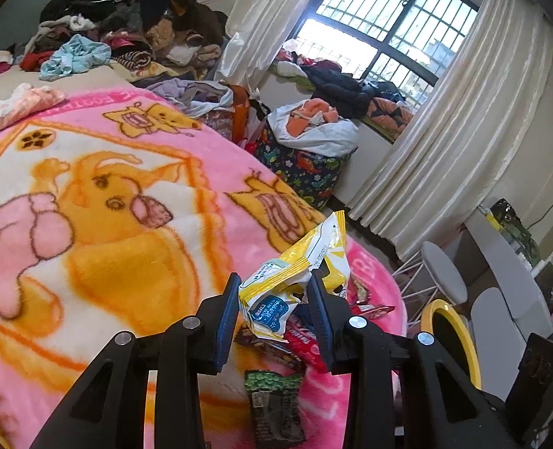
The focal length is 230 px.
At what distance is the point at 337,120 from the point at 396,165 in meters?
0.416

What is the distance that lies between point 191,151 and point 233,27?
5.388ft

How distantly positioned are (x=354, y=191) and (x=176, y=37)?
157.0cm

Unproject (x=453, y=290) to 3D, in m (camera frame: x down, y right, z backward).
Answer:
(0.268, 0.721, -0.708)

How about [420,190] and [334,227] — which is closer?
[334,227]

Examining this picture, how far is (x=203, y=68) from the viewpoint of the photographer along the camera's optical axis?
1.332 meters

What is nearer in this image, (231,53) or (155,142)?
(155,142)

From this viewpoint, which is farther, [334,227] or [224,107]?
[224,107]

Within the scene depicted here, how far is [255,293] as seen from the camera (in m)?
0.115

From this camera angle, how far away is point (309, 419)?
15.0 cm

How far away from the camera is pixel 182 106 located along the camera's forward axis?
0.991 m

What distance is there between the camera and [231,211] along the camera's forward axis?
299 mm

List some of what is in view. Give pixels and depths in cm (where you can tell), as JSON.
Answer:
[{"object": "bed", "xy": [97, 79]}, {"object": "pink blanket", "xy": [84, 219], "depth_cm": 19.0}, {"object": "curtains", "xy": [441, 144], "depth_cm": 100.4}]

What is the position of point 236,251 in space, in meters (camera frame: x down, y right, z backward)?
(0.032, -0.047, -0.269)

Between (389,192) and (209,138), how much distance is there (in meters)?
1.126

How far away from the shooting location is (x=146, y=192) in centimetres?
26.2

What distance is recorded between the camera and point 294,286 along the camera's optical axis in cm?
12.7

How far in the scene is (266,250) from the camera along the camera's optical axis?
11.81 inches
